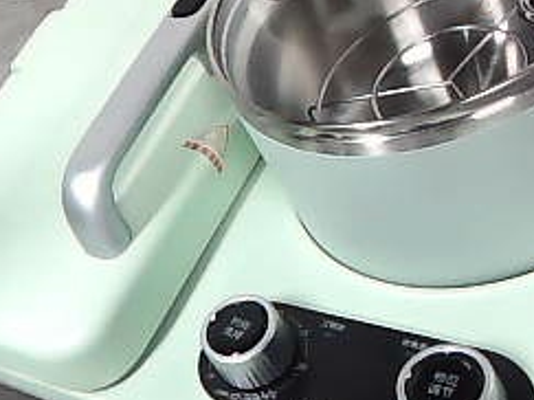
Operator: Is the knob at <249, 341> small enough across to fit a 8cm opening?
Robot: yes
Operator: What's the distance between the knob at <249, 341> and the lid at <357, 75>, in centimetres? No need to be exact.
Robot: 12
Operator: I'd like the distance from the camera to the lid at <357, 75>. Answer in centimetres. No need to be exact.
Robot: 40
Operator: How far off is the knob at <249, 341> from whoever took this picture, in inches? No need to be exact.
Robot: 15
